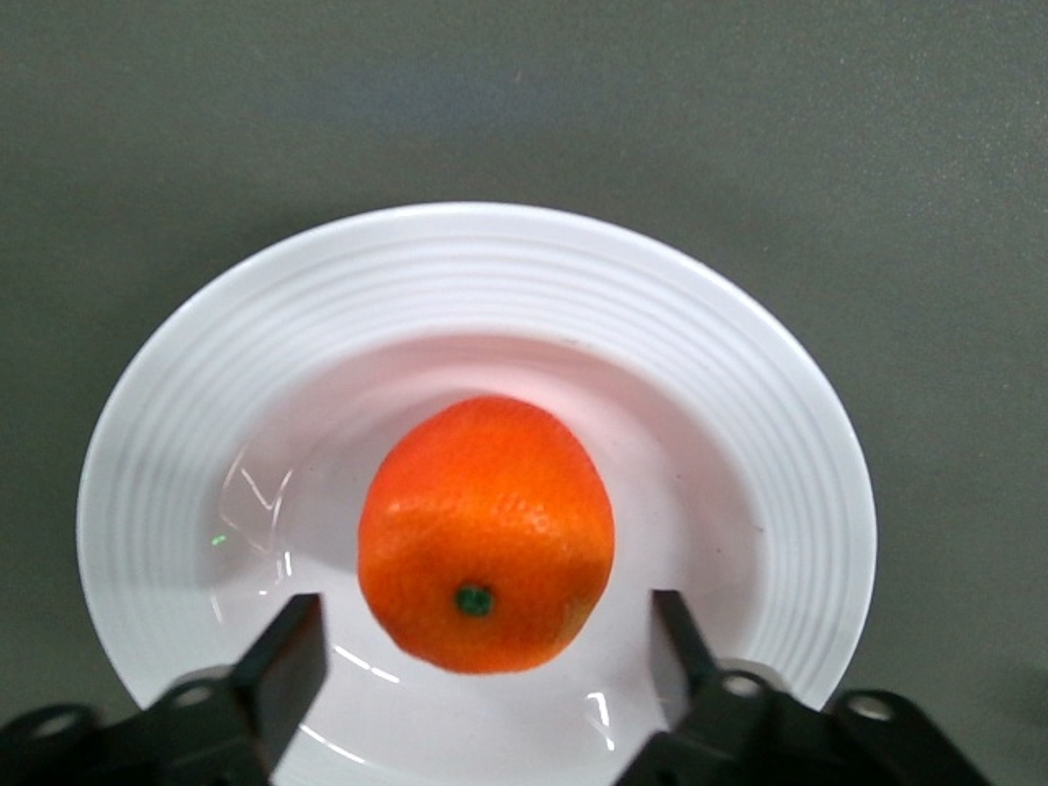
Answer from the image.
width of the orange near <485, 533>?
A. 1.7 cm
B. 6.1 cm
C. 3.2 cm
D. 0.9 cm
B
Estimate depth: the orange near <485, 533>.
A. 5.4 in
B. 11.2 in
A
